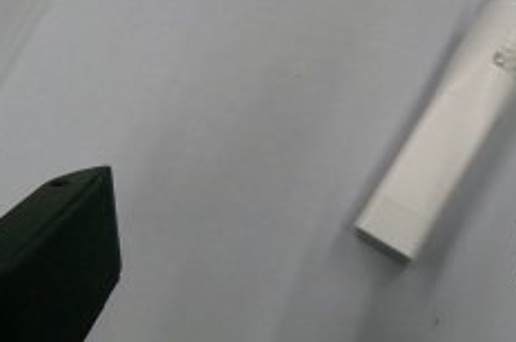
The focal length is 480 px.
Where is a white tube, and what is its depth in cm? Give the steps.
Pixel: (459, 123)
Edge pixels: (428, 103), (484, 139)
Span in the image = sqrt((484 - 428)^2 + (139 - 103)^2) = 67 px
Real span ≈ 2.0 cm
Depth = focal length * real span / span in the image = 480 * 2.0 / 67 = 14.3 cm
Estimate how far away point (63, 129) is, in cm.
18.3
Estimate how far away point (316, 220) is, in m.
0.162
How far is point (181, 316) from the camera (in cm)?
15.8
